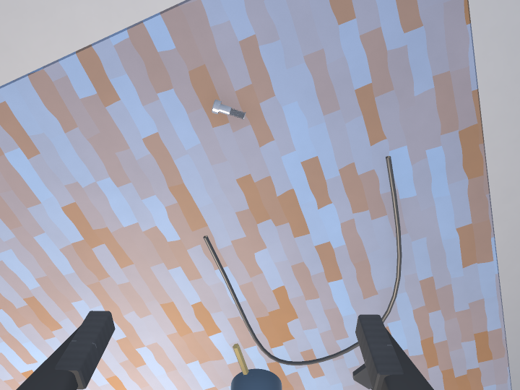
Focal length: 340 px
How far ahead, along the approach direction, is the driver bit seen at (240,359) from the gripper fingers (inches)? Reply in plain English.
Moving straight along its axis, the tool tip reaches the level of the driver bit seen at (240,359) after 8.9 inches.

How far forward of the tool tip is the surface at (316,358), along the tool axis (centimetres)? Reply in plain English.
Depth-wise, along the approach, the surface at (316,358) lies in front of the fingers by 23.4 centimetres.

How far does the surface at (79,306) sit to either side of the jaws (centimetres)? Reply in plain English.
The left/right displacement of the surface at (79,306) relative to the tool tip is 21.7 centimetres left.

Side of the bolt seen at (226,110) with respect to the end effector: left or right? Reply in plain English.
Relative to the end effector, the bolt seen at (226,110) falls on the left.

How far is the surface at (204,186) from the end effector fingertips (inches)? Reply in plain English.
Measured at the fingertips, my distance to the surface at (204,186) is 9.8 inches.

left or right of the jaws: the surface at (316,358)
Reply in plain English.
From the hand's current position, the surface at (316,358) is to the right.

